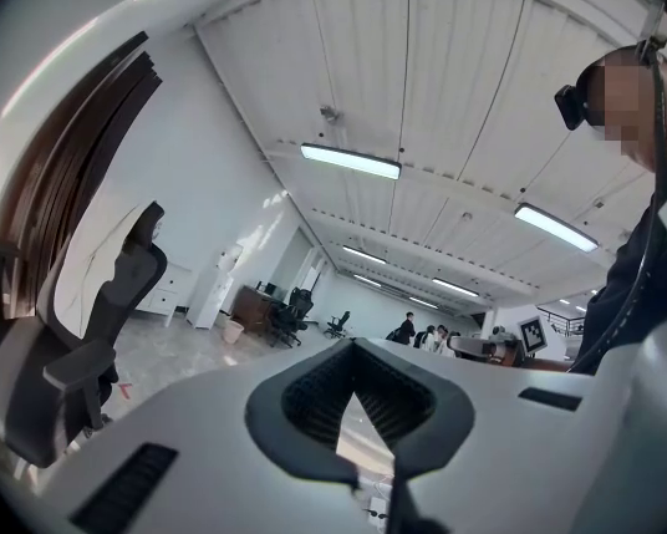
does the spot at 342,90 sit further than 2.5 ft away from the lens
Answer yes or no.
yes

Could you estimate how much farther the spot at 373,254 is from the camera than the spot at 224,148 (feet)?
9.1 ft

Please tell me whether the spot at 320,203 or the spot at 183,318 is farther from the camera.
the spot at 320,203

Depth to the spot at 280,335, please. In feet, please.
12.7 ft

